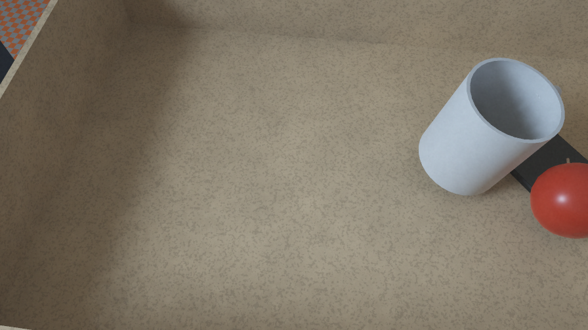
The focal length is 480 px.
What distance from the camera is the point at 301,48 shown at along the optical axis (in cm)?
56.4

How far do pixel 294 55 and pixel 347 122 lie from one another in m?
0.112

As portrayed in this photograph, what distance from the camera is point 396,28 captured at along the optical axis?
21.39 inches

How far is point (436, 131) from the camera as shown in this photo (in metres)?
0.424

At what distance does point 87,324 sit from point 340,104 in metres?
0.324

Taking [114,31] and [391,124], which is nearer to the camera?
[391,124]

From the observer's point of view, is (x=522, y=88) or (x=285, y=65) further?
(x=285, y=65)

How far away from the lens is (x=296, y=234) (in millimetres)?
441

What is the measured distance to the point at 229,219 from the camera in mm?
450

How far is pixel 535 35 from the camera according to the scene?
526 mm

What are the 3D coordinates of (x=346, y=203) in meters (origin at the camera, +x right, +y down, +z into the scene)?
(0.051, 0.037, 0.456)

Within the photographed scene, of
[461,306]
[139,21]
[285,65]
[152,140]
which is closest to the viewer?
[461,306]

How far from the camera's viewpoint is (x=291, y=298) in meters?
0.409

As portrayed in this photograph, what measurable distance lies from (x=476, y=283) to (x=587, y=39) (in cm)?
30.9

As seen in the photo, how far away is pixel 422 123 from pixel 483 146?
13.1cm

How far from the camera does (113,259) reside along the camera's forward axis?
431 millimetres

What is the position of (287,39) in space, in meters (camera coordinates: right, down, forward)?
(-0.007, -0.151, 0.572)
